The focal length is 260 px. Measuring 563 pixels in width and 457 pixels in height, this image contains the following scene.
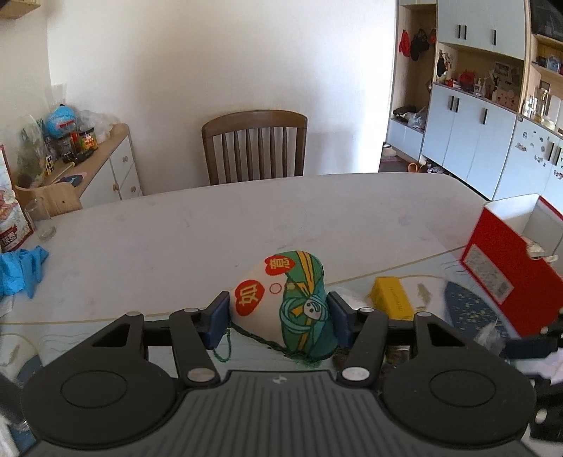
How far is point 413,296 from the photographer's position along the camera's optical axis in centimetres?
31.2

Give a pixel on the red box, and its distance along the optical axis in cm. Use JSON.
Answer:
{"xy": [500, 267], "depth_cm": 27.5}

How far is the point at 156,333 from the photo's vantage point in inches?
3.49

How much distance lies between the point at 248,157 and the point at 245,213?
29.36 inches

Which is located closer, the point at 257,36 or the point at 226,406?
the point at 226,406

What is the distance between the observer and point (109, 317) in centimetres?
27.5

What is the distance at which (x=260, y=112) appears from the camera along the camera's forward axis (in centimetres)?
100.8

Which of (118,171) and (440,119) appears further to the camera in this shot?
(440,119)

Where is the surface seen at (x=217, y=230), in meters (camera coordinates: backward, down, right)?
(-0.421, -0.007, -0.098)

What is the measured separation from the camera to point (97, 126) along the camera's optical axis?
76.2 centimetres

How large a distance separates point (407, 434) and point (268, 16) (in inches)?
47.98

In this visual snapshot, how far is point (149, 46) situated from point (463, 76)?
2697 millimetres

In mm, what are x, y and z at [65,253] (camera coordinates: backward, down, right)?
(-364, 35, -389)

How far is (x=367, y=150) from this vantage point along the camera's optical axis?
1.351m

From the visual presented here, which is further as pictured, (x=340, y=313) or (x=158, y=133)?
(x=158, y=133)

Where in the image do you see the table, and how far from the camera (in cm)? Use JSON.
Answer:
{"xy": [317, 218], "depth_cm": 44.8}

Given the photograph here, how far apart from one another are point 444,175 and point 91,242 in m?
0.857

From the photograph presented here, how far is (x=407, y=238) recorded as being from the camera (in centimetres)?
40.8

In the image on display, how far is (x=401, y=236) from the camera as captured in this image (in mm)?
412
